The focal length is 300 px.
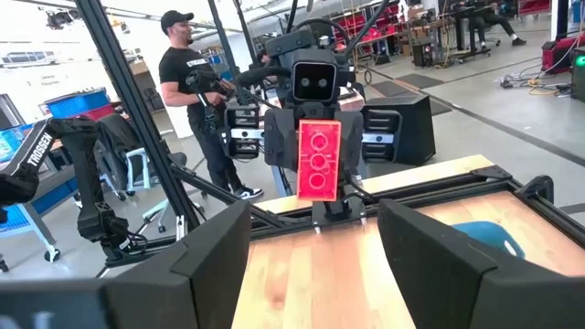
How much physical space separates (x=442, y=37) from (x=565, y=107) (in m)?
3.009

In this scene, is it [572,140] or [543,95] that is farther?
[543,95]

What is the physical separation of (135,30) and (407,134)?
13.853ft

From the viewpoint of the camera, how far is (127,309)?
37mm

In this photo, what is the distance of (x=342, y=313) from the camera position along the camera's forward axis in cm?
45.9

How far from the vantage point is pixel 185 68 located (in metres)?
1.928

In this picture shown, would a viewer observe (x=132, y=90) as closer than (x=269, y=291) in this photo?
No

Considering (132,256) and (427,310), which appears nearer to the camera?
(427,310)

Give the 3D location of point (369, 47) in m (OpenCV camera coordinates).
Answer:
(1.503, -2.181, 5.591)

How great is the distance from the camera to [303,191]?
0.836 feet

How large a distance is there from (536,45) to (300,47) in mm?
6340

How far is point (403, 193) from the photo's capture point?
2.264ft

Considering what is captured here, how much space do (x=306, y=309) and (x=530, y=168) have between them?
7.397 ft

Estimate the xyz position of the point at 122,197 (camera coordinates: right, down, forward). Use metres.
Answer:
(-2.108, 0.459, 3.661)

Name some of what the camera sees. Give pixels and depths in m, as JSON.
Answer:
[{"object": "blue tray", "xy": [484, 233], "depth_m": 0.463}]

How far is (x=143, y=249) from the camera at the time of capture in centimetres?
79.2

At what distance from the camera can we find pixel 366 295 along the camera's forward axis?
0.476m

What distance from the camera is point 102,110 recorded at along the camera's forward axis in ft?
11.525
